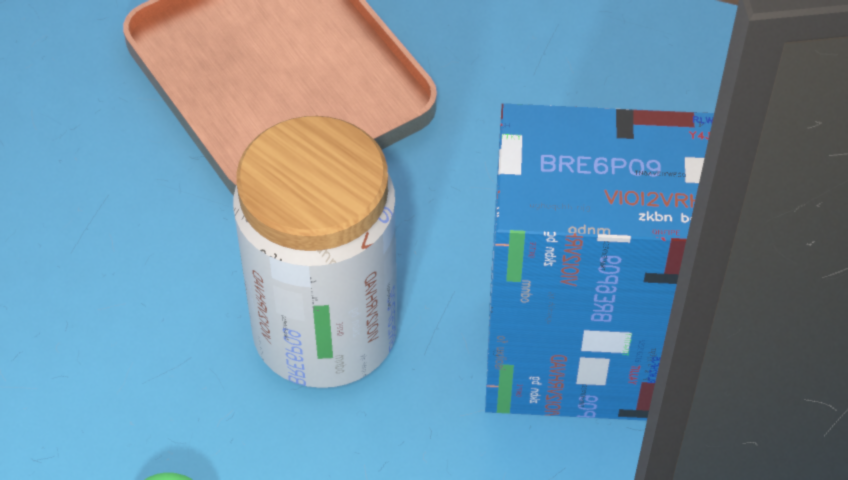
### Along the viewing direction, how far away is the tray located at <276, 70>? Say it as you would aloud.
Ninety-four centimetres

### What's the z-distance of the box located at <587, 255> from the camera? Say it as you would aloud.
Seventy-one centimetres

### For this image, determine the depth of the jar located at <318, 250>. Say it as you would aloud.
Seventy-four centimetres

